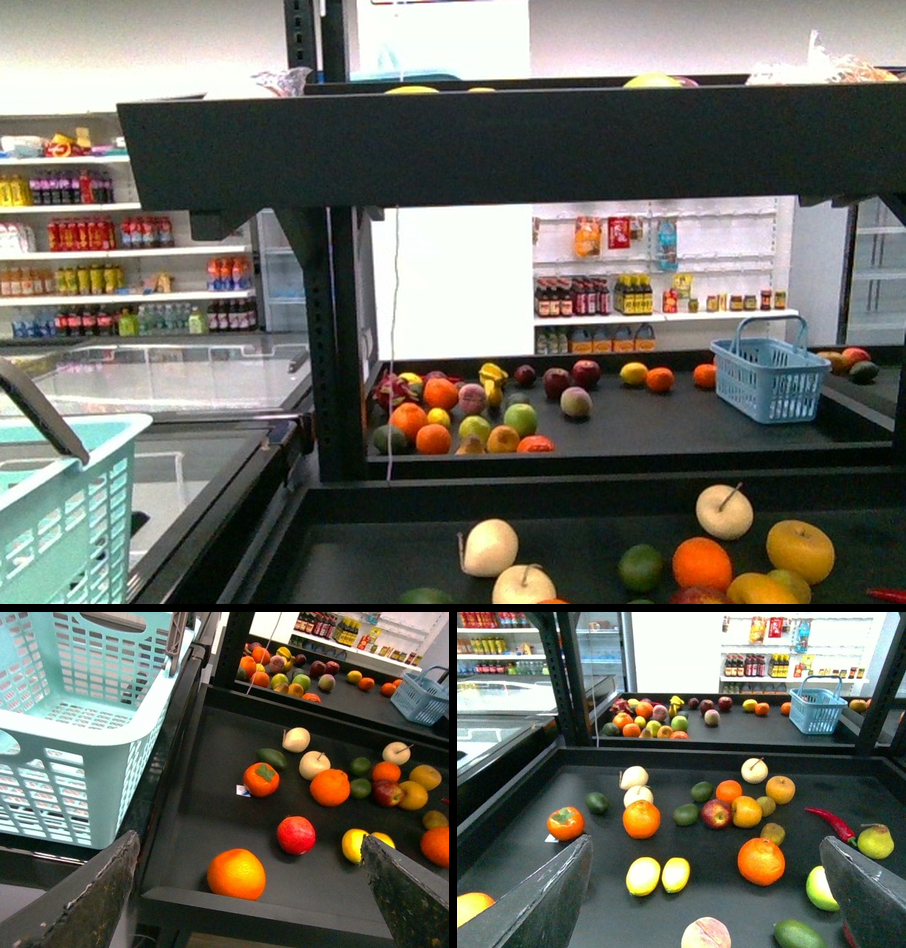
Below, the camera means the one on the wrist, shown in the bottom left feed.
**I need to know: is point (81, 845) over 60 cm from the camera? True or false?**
false

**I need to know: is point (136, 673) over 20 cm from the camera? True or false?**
true

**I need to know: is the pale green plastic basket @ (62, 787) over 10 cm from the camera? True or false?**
true

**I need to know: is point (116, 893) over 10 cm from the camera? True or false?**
false

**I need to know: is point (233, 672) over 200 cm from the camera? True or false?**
false

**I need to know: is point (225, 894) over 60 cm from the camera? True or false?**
false

